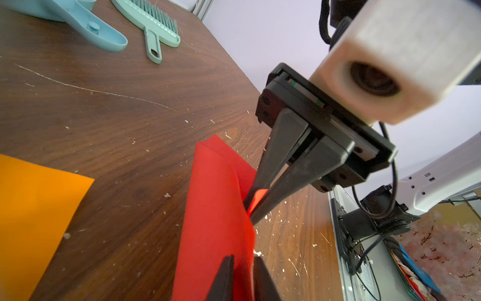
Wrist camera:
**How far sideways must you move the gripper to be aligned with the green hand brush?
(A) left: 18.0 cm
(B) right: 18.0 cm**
(A) left: 18.0 cm

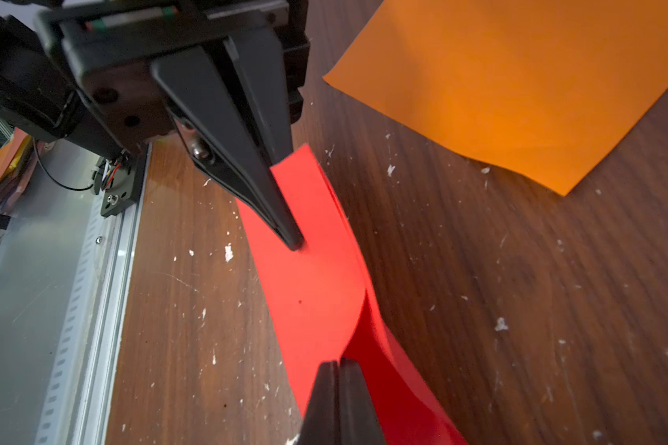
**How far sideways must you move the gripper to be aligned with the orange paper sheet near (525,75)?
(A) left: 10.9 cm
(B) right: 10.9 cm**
(B) right: 10.9 cm

